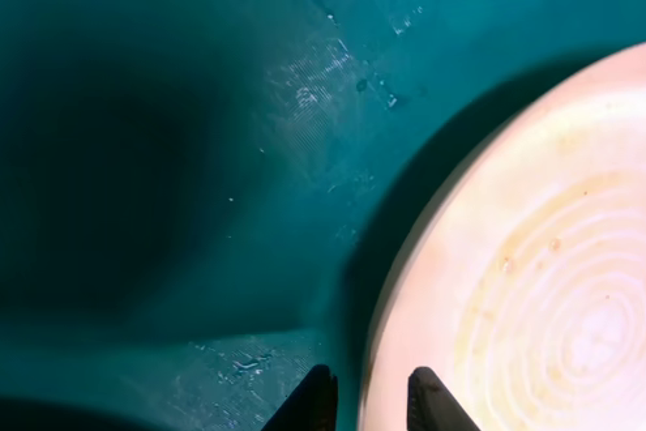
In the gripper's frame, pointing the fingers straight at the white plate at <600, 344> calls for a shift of 8.0 centimetres right and 2.6 centimetres down.
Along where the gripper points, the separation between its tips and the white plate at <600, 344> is 4.4 centimetres.
